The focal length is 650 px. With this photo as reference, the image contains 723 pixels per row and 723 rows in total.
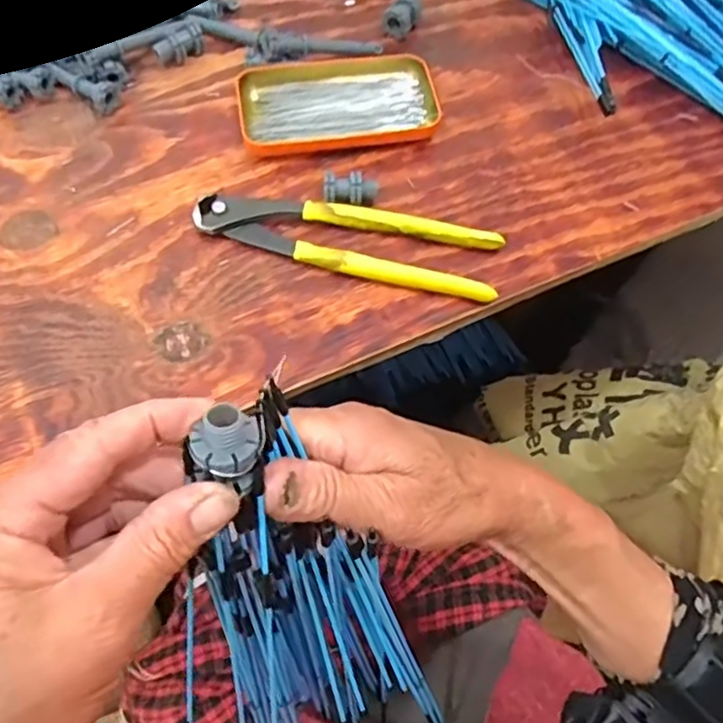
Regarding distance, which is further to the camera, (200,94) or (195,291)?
(200,94)

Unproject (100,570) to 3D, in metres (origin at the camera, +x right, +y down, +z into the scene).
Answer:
(-0.083, 0.066, 0.205)

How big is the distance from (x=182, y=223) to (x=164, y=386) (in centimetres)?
12.4

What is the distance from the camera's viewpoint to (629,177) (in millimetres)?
482

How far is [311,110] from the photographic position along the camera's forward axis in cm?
49.2

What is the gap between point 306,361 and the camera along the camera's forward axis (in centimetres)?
40.5

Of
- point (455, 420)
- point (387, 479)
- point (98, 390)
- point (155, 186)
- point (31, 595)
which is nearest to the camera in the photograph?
point (31, 595)

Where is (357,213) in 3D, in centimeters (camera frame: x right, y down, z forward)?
(-0.3, -10.1, 44.1)

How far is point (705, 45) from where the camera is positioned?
0.52 meters

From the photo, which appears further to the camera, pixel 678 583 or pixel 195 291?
pixel 195 291

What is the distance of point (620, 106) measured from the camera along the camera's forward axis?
52.2 centimetres

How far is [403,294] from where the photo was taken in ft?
1.40

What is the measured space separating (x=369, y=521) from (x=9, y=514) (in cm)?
12.8

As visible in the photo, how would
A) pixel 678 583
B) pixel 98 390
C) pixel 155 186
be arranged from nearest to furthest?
pixel 678 583 → pixel 98 390 → pixel 155 186

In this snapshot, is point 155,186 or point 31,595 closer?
point 31,595

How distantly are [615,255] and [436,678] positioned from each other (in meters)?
0.36

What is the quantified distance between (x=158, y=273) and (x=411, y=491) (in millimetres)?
254

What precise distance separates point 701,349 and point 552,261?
753 mm

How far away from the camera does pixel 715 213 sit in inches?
18.34

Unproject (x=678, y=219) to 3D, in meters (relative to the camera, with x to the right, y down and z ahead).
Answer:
(0.228, -0.102, 0.466)

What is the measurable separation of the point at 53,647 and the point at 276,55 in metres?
0.44

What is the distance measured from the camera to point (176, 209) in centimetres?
45.4

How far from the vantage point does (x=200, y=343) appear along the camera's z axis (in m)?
0.41
